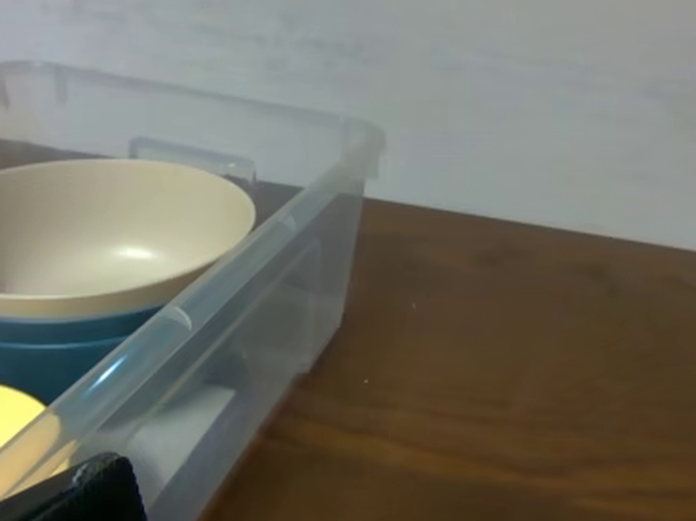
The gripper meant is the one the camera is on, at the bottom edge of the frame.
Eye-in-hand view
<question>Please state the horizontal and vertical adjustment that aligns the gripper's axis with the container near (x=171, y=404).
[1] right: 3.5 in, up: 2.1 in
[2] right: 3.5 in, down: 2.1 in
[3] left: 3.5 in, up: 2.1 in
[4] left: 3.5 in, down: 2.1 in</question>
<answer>[4]</answer>
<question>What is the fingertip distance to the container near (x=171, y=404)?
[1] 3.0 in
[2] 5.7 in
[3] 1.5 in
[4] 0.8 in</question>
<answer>[2]</answer>
